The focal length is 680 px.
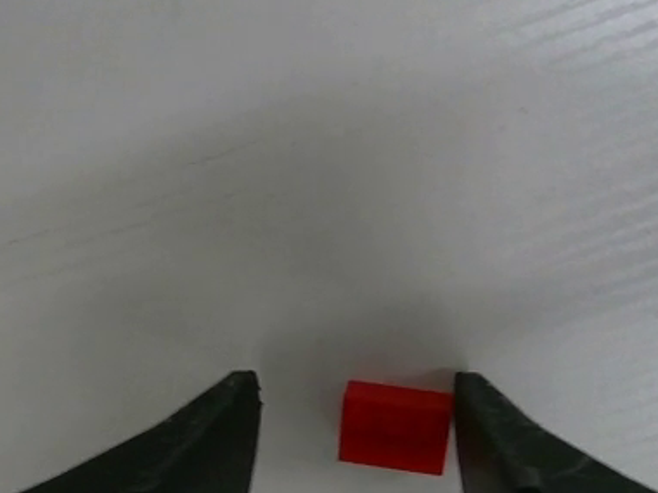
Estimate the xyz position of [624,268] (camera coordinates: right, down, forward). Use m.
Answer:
(0.062, 0.005, 0.137)

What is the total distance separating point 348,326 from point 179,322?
0.131 feet

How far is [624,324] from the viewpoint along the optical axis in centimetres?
13.9

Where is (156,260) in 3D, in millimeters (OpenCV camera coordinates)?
(-39, 3, 157)

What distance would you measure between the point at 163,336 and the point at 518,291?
0.270 feet

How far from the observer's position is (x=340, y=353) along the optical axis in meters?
0.153

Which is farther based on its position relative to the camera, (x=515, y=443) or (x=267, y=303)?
(x=267, y=303)

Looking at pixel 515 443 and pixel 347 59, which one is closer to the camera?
pixel 515 443

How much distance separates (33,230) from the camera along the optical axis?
0.162 m

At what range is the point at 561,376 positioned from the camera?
0.472ft

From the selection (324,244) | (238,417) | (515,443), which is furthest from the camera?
(324,244)

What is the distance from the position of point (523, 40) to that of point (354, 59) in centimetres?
3.4

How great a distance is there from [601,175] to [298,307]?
70 millimetres

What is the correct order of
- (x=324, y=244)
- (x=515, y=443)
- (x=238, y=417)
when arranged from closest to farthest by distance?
(x=515, y=443), (x=238, y=417), (x=324, y=244)

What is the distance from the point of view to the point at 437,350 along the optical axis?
0.148 metres

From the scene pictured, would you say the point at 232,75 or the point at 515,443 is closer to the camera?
the point at 515,443

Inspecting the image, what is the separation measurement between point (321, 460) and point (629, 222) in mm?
88

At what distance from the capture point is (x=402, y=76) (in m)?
0.139

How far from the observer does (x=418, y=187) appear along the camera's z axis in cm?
14.3

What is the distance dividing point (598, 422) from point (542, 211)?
0.162 ft

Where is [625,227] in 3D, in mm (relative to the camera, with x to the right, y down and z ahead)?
(61, -4, 136)

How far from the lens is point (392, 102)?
0.140 metres

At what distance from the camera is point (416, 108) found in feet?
0.458
